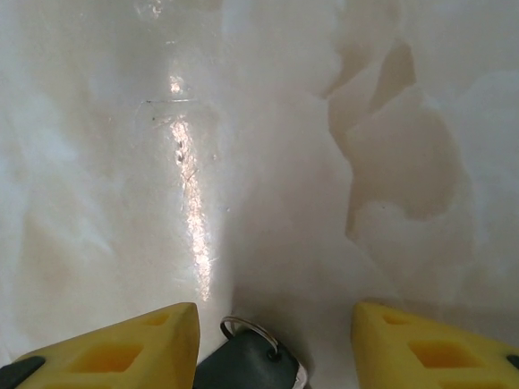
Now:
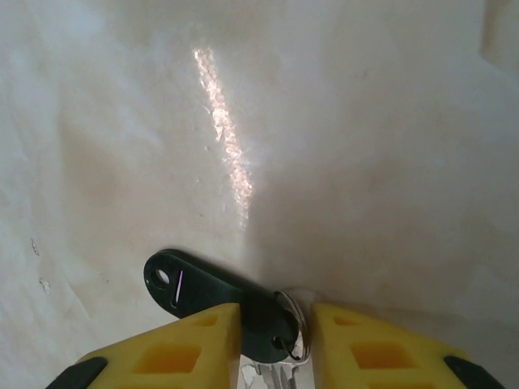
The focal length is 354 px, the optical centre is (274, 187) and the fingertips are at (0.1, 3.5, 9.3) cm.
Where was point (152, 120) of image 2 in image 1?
[106, 232]
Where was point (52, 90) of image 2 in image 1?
[23, 194]
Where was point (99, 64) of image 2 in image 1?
[68, 183]
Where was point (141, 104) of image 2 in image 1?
[99, 218]
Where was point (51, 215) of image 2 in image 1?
[3, 292]
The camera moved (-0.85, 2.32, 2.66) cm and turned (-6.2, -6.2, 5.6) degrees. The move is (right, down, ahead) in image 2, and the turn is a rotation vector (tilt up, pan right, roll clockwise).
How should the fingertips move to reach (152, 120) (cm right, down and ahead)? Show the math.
Match in image 1: (106, 232)
Lens distortion: small
Without the rotation = (106, 232) rotated by (6.2, 6.2, -5.6) degrees = (155, 206)
Disparity in y = 206 - 120 = 86 px
Pixels from centre = 206 - 187 = 19 px
Depth = (focal length * move down - pixels from centre * move ahead) / disparity = (354 * 2.32 - 19 * 2.66) / 86 = (821.28 - 50.54) / 86 = 770.74 / 86 = 9.0 cm
Right of the camera = (x - centre x) * depth / focal length = (152 - 274) * 9.0 / 354 = -3.1 cm
Down from the camera = (y - centre y) * depth / focal length = (120 - 187) * 9.0 / 354 = -1.7 cm
From the fingertips = (right, down, depth) - fingertips = (-3.1, -1.7, 9.0) - (0.1, 3.5, 9.3) = (-3.2, -5.2, -0.3) cm
Is that point where the fingertips would close? no
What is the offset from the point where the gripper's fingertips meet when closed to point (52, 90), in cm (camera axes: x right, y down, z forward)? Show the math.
Match in image 1: (23, 194)
Lens distortion: small
Without the rotation = (23, 194) rotated by (6.2, 6.2, -5.6) degrees = (77, 178)
Disparity in y = 178 - 90 = 88 px
Pixels from centre = 178 - 187 = -9 px
Depth = (focal length * move down - pixels from centre * move ahead) / disparity = (354 * 2.32 - (-9) * 2.66) / 88 = (821.28 - (-23.94)) / 88 = 845.22 / 88 = 9.6 cm
Right of the camera = (x - centre x) * depth / focal length = (52 - 274) * 9.6 / 354 = -6.0 cm
Down from the camera = (y - centre y) * depth / focal length = (90 - 187) * 9.6 / 354 = -2.6 cm
From the fingertips = (right, down, depth) - fingertips = (-6.0, -2.6, 9.6) - (0.1, 3.5, 9.3) = (-6.1, -6.1, 0.3) cm
Is that point where the fingertips would close? no
